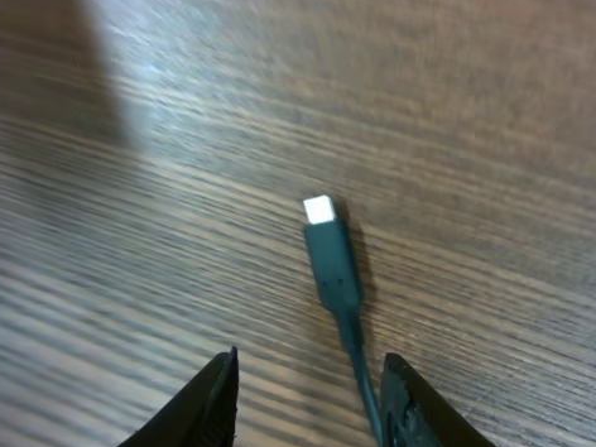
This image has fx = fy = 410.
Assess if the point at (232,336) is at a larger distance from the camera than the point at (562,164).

Yes

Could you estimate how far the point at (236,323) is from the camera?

Relative to the camera, the point at (236,323) sits at a depth of 11.9 centimeters.

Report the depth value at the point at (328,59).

The point at (328,59) lies at roughly 10.8 centimeters from the camera.

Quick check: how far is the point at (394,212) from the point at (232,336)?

The point at (394,212) and the point at (232,336) sit about 5.8 centimeters from each other.

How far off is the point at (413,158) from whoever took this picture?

The camera is separated from the point at (413,158) by 10.5 centimeters.

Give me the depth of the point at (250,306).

The depth of the point at (250,306) is 11.8 centimeters.

